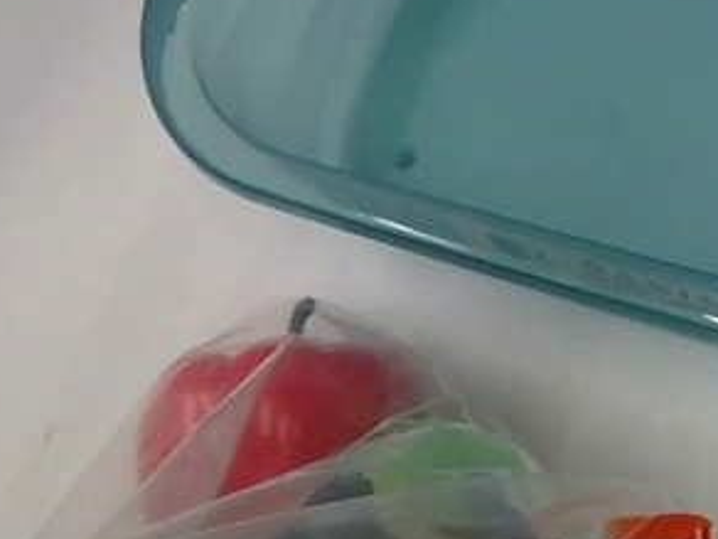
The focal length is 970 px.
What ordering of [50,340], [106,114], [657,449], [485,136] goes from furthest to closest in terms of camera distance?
[106,114], [50,340], [485,136], [657,449]

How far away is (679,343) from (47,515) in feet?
0.726

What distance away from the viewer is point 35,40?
1.468 feet

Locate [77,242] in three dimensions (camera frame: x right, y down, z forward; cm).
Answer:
(-10.9, -1.0, 38.7)

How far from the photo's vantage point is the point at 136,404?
13.56 inches

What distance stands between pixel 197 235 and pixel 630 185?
6.26 inches

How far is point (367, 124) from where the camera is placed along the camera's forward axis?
0.365 metres

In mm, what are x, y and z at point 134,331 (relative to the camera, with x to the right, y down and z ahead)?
(-82, 23, 359)

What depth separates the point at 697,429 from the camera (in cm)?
27.5

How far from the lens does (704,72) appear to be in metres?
0.328

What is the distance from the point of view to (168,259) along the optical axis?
368 mm

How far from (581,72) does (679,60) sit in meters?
0.034

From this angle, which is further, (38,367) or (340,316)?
(38,367)

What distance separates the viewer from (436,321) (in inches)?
12.58

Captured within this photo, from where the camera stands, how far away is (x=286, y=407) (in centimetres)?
24.7

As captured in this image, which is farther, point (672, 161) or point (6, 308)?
point (6, 308)

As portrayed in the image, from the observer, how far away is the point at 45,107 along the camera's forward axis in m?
0.426

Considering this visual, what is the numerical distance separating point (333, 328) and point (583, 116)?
4.48 inches

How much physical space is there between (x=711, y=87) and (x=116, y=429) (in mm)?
236

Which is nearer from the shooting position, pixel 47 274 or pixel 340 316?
pixel 340 316

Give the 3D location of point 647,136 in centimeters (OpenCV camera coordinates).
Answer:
(9.8, -4.5, 32.5)

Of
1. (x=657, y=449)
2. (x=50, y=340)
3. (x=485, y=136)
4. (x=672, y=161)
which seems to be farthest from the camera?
(x=50, y=340)

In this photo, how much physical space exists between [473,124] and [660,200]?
7.5cm
